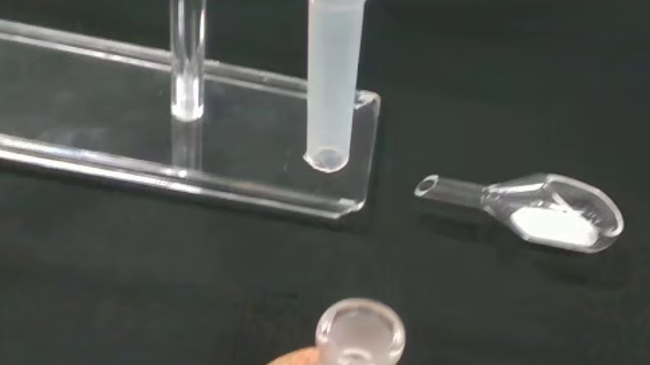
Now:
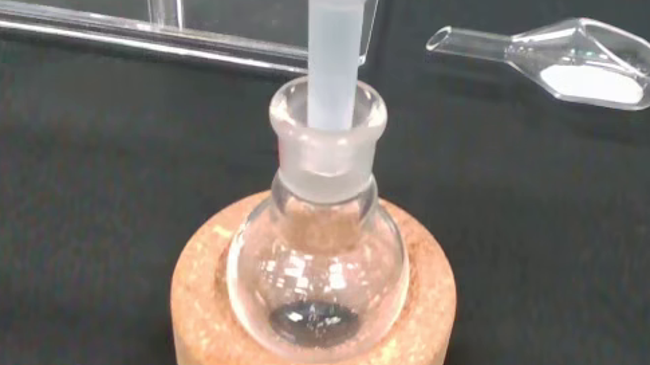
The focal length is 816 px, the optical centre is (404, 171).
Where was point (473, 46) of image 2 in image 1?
[456, 193]
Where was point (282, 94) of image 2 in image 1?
[322, 317]
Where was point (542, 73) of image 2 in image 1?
[512, 215]
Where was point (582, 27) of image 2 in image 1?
[548, 183]
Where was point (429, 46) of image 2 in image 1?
[418, 192]
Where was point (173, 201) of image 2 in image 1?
[206, 345]
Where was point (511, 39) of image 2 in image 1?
[487, 189]
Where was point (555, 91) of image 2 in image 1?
[524, 233]
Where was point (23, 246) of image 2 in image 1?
out of view
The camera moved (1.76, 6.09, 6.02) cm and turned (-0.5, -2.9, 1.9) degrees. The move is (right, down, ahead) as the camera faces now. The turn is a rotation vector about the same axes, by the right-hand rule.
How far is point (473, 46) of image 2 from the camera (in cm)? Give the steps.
Same point in image 1: (456, 193)
Lens distortion: small
With the camera's turn undone = (456, 193) rotated by (0.5, 2.9, -1.9) degrees = (498, 184)
Parallax in y = 184 - 46 = 138 px
Pixels from centre = 184 - 171 = 13 px
Depth = (focal length * move down - pixels from centre * move ahead) / parallax = (816 * 6.09 - 13 * 6.02) / 138 = (4969.44 - 78.26) / 138 = 4891.18 / 138 = 35.4 cm
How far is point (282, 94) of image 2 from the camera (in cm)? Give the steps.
Same point in image 1: (322, 317)
Lens distortion: small
With the camera's turn undone = (322, 317) rotated by (0.5, 2.9, -1.9) degrees = (368, 311)
Parallax in y = 311 - 94 = 217 px
Pixels from centre = 311 - 171 = 140 px
Depth = (focal length * move down - pixels from centre * move ahead) / parallax = (816 * 6.09 - 140 * 6.02) / 217 = (4969.44 - 842.8) / 217 = 4126.64 / 217 = 19.0 cm
